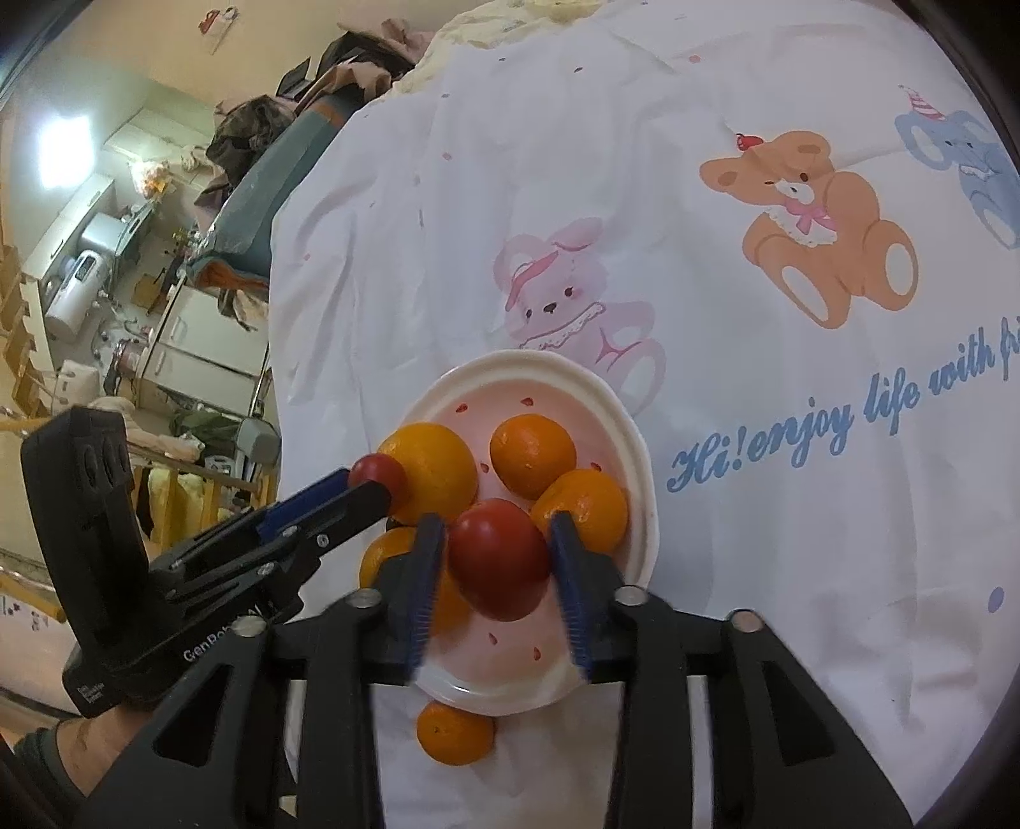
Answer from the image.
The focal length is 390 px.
the bigger red tomato at <497, 551> - width: 2.8 cm
the bigger red tomato at <497, 551> vs the plate farther: The plate
